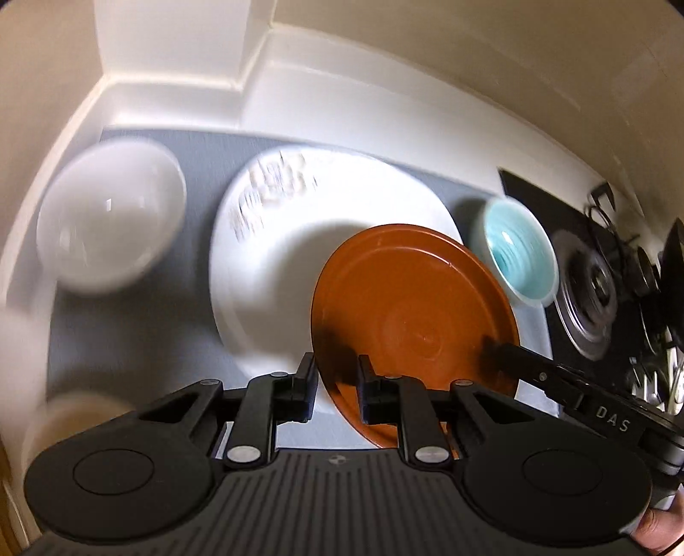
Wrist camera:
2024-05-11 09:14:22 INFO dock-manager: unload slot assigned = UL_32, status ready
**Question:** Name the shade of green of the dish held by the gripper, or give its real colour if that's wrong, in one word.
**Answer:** Orange

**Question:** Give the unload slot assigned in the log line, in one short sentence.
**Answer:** The assigned unload slot is UL_32.

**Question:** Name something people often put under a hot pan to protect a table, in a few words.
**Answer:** A trivet

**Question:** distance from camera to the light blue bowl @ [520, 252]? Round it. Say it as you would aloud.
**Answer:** thirty-six centimetres

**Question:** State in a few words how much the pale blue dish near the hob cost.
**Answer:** Can't tell from the photo

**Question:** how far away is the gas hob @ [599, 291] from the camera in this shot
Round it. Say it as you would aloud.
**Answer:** thirty-eight centimetres

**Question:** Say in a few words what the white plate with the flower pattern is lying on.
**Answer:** On a grey surface

